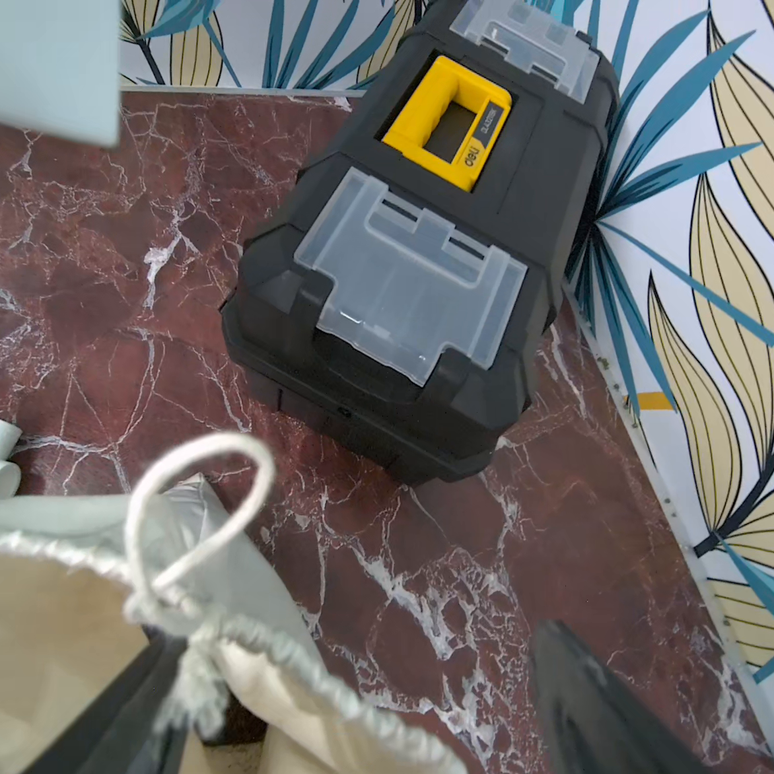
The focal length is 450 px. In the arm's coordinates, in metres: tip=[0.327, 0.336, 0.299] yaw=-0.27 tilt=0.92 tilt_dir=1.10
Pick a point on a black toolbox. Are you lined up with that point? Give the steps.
Black toolbox: pixel (389, 309)
Where the gripper would land if lowered vertically: (270, 619)
Error right in the image: about 0.040 m
Error up in the image: about 0.152 m
Image right, in the arm's axes = (cos(yaw), sin(yaw)) = (cos(-0.27), sin(-0.27)) = (0.964, -0.267)
Image up, in the arm's axes = (-sin(yaw), cos(yaw)) = (0.267, 0.964)
Move = error right * image right + error up * image up = 0.040 * (0.964, -0.267) + 0.152 * (0.267, 0.964) = (0.079, 0.136) m
Target = tip + move = (0.327, 0.336) + (0.079, 0.136) = (0.406, 0.472) m
Distance to move = sqrt(0.079^2 + 0.136^2) = 0.157 m
Lined up (within 0.02 m)? 0.157 >= 0.02, so no
